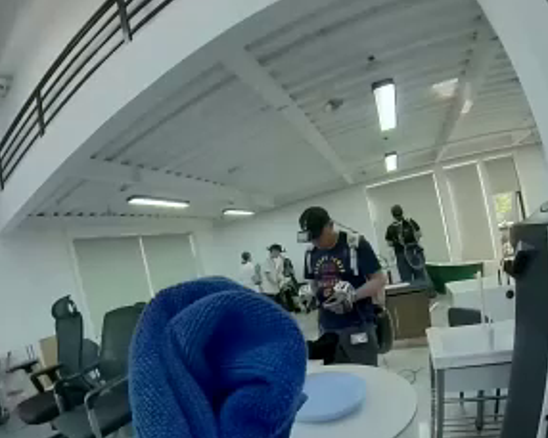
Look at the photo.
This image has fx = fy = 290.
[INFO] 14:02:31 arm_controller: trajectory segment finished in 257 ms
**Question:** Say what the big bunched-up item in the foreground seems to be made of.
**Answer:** Soft knitted or woven fabric

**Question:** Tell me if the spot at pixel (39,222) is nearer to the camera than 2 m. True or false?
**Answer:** false

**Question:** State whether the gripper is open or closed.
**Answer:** I can't tell, because the gripper's jaws can't be made out in the photo.

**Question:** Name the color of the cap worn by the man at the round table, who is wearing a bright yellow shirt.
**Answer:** Black cap; his shirt is dark, not yellow

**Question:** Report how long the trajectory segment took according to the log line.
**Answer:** The trajectory segment took 257 ms.

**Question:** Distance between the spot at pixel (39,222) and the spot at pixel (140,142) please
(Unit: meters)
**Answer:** 2.49 m

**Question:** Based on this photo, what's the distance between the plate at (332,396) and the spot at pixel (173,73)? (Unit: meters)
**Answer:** 1.97 m

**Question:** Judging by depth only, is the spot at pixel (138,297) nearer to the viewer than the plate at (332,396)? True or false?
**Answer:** false

